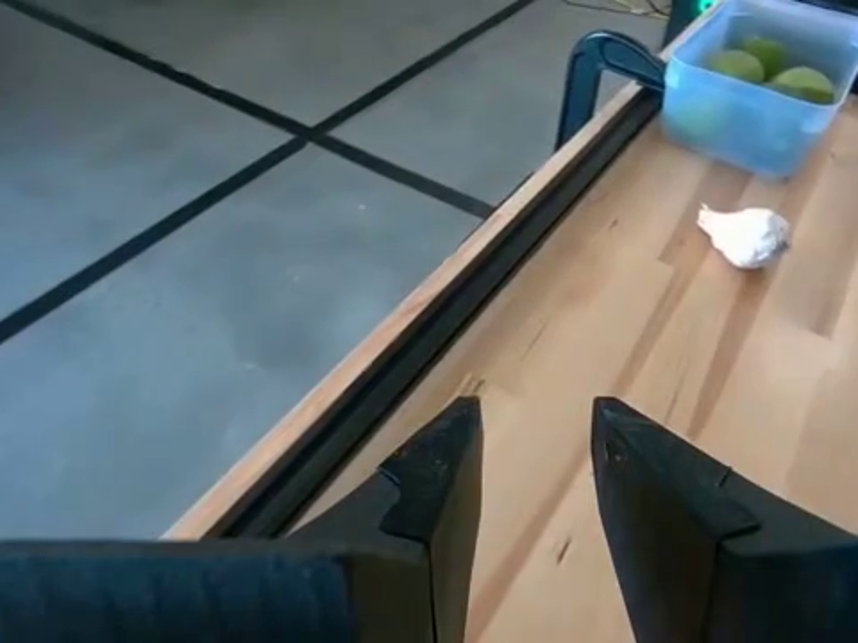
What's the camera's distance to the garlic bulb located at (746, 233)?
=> Estimated at 36.6 centimeters.
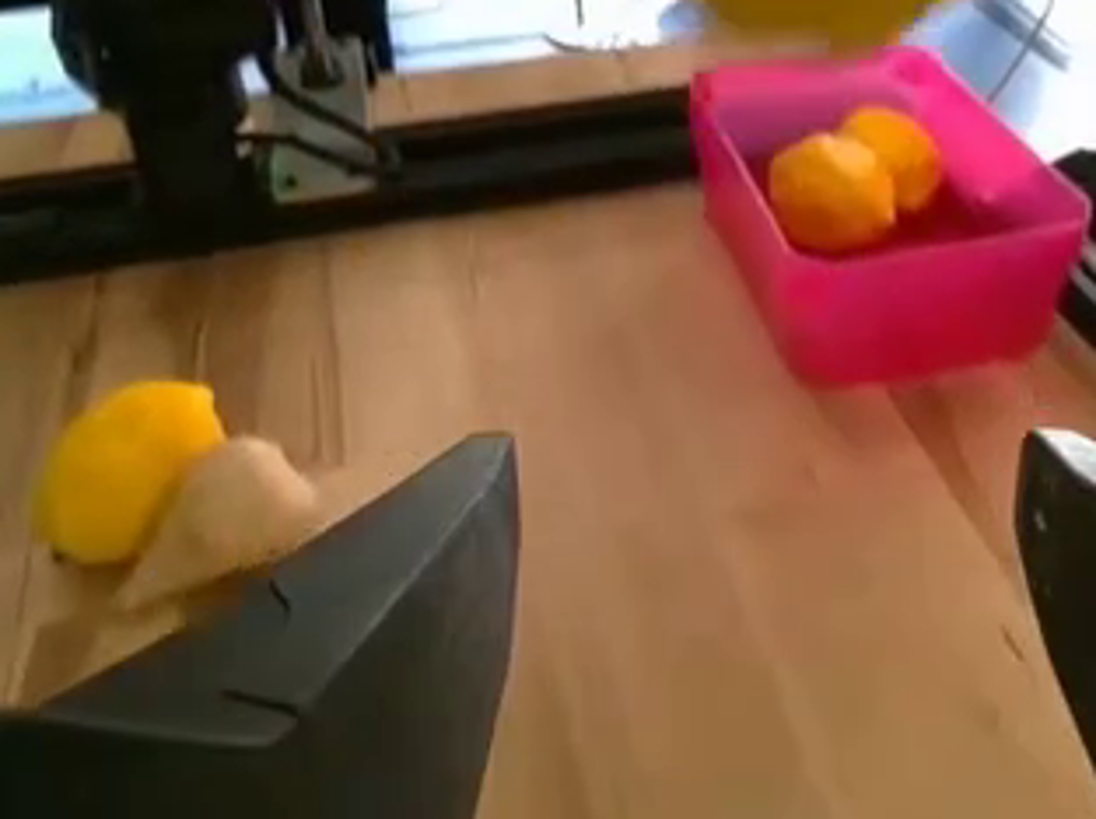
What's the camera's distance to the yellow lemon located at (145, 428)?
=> Estimated at 37.8 centimeters.
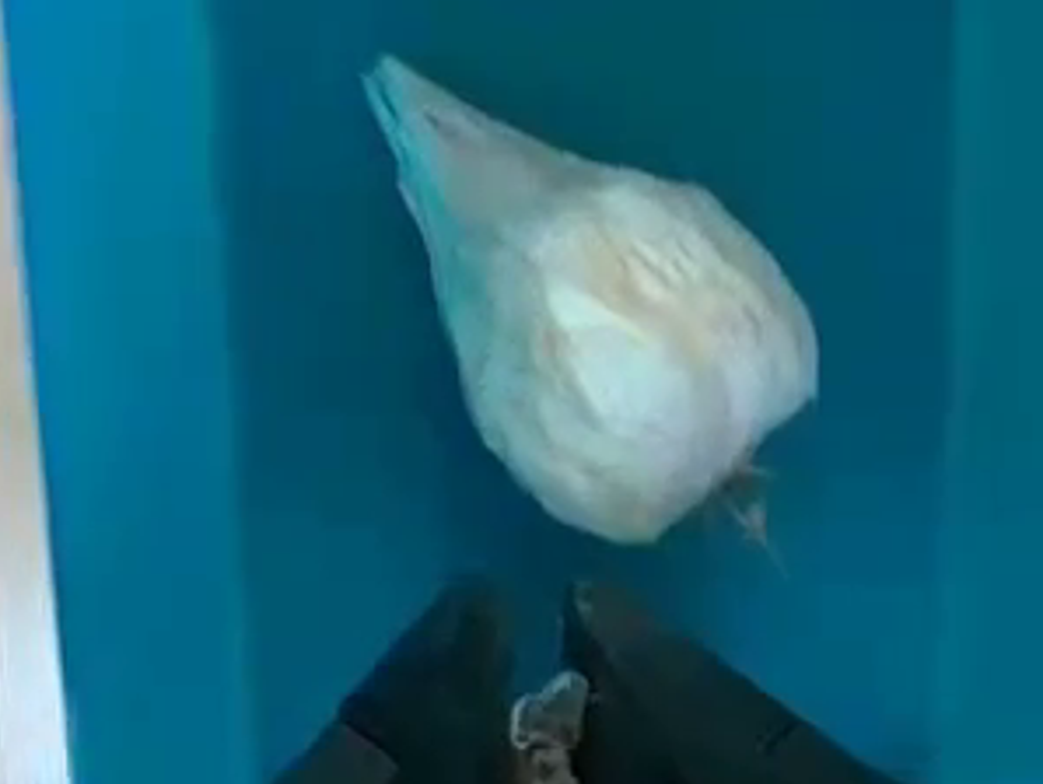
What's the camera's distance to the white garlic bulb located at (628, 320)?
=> Estimated at 12.2 centimeters.
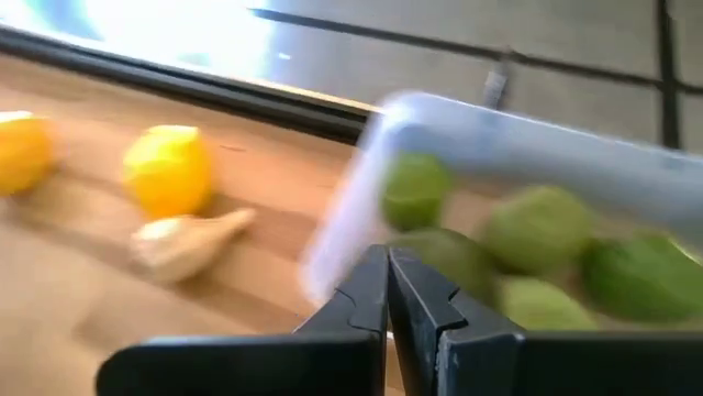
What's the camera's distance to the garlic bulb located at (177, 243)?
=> Estimated at 19.4 centimeters.
